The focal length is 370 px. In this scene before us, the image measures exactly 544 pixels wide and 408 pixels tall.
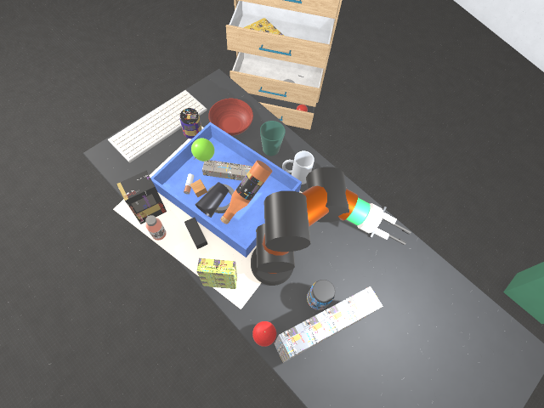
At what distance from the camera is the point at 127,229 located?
2.006 m

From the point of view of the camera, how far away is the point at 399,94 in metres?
2.555

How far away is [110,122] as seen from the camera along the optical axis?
7.613ft

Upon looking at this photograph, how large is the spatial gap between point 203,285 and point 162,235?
0.691 feet

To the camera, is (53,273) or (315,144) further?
(315,144)

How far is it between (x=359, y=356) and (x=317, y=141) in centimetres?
153.1

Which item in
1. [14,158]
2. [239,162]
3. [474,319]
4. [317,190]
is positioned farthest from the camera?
[14,158]

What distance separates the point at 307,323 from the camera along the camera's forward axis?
2.944 feet

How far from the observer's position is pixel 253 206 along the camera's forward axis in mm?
1250

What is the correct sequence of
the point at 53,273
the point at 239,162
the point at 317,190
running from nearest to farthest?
the point at 317,190 < the point at 239,162 < the point at 53,273

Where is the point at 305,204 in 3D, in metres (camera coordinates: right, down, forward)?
(0.079, 0.001, 0.862)

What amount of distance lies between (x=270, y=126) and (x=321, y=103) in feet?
4.235

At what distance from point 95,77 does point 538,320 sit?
300.4cm

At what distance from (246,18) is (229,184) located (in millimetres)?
1291

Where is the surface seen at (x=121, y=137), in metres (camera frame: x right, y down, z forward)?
(-0.546, -0.243, 1.335)

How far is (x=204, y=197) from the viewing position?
116.7cm

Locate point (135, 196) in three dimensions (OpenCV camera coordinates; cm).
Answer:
(-39.5, -2.1, 106.3)

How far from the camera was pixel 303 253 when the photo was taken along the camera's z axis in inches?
46.79

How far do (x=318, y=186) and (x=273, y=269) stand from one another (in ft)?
0.865

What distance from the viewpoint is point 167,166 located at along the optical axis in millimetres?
1229

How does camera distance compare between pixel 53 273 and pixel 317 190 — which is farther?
pixel 53 273

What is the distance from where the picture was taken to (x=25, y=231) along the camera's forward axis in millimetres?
1970
